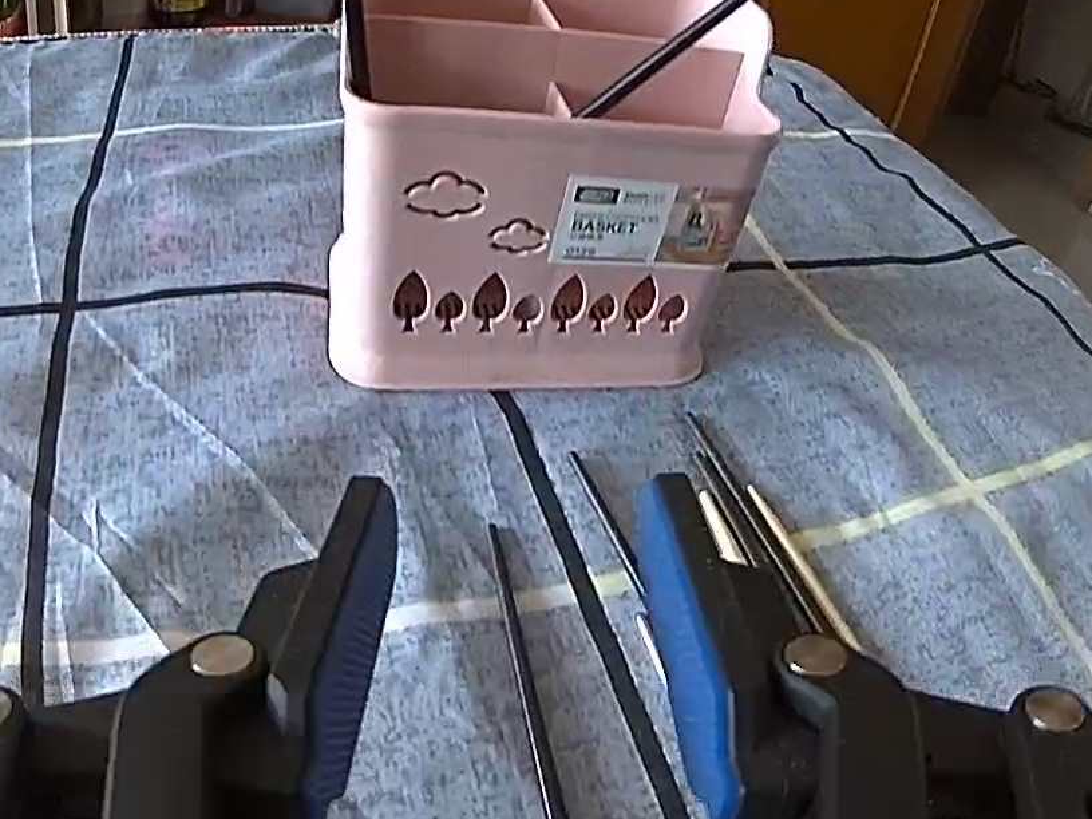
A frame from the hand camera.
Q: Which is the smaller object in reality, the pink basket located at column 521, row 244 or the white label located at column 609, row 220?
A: the white label
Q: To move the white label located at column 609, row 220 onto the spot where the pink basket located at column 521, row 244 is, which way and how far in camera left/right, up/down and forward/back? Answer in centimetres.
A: left: 2.9 centimeters / down: 0.8 centimeters / forward: 0.1 centimeters
